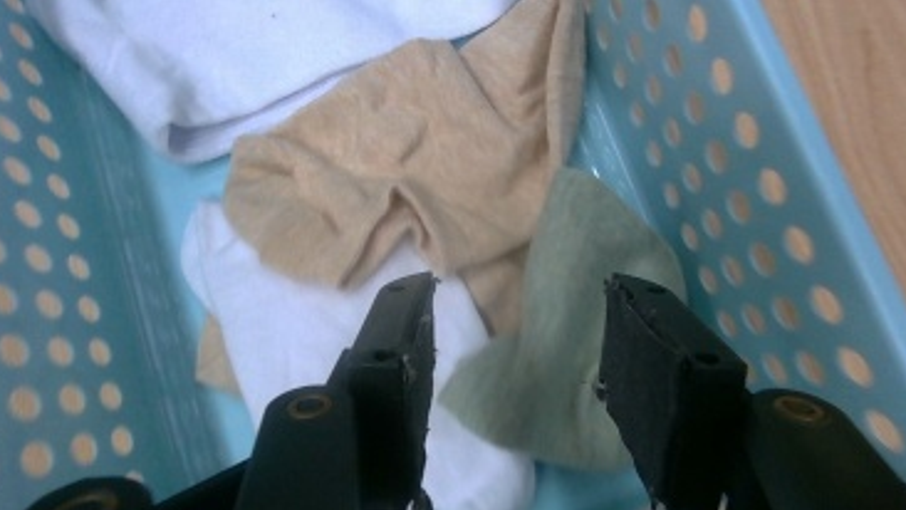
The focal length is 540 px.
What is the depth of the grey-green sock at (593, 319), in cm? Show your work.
Real span ≈ 7.5 cm
Endpoints: (523, 450), (645, 224)
Apparent span = √((645 - 523)² + (450 - 224)²) = 257 px
Depth = focal length · real span / apparent span = 540 · 7.5 / 257 = 15.8 cm
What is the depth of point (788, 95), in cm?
11.6
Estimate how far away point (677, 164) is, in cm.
16.6
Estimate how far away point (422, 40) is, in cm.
18.7
